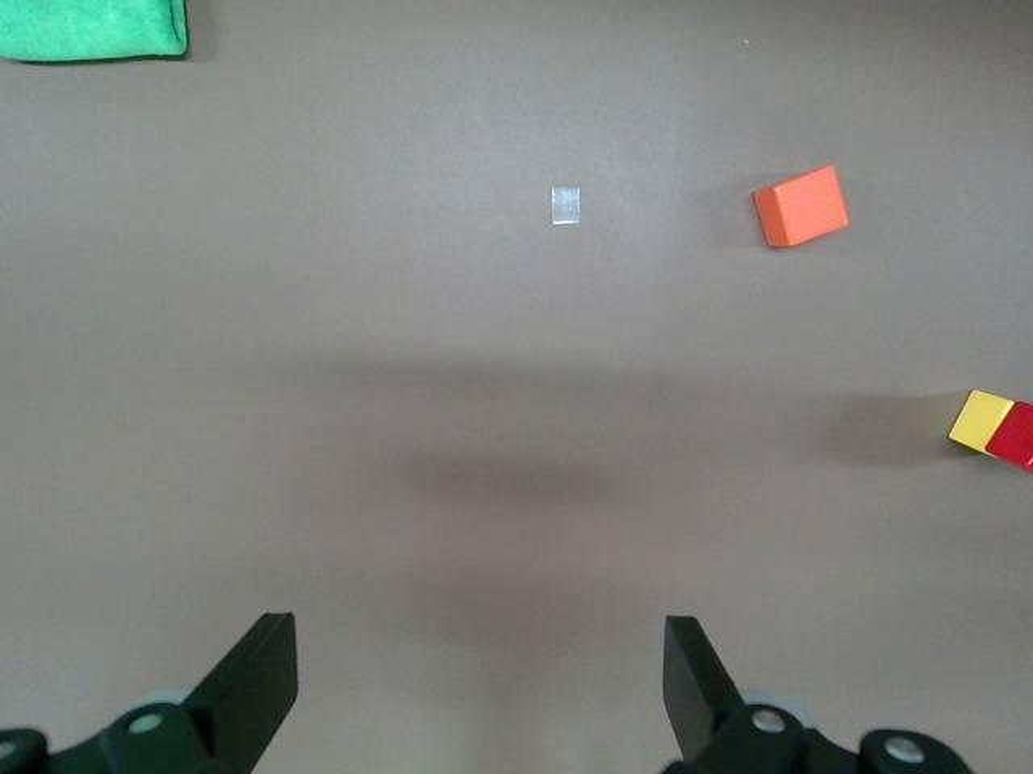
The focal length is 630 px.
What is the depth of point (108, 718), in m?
0.661
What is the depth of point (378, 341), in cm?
56.7
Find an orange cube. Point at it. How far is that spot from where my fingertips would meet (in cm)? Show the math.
Where the fingertips would meet: pixel (482, 630), depth ~ 16.4 cm
Orange cube: pixel (799, 205), depth ~ 49.3 cm
Ahead = object depth - fingertip depth = 49.3 - 16.4 = 32.9 cm
Right of the fingertips ~ 23.1 cm
Down from the fingertips ~ -21.2 cm
Distance = sqrt(ahead**2 + right**2 + down**2) = sqrt(32.9**2 + 23.1**2 + (-21.2)**2) = 45.4 cm
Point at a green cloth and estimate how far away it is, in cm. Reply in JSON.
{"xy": [91, 24], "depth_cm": 48.8}
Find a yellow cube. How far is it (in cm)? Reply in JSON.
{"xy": [982, 420], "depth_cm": 55.1}
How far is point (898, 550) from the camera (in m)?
0.611
